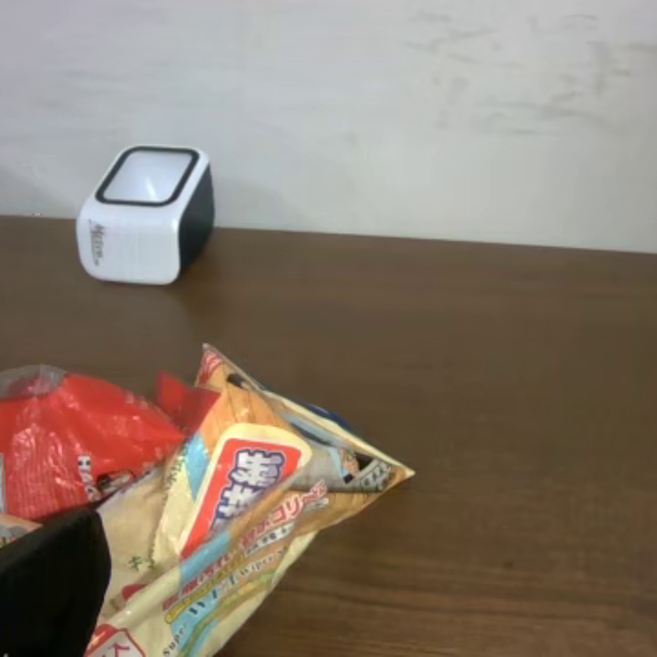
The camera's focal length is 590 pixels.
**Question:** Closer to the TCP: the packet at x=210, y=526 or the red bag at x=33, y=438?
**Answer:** packet

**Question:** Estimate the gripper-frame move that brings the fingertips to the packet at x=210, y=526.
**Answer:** left: 7.3 cm, down: 10.0 cm and forward: 11.0 cm

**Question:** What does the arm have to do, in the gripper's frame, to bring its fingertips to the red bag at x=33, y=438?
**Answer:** left: 16.0 cm, down: 8.3 cm and forward: 14.4 cm

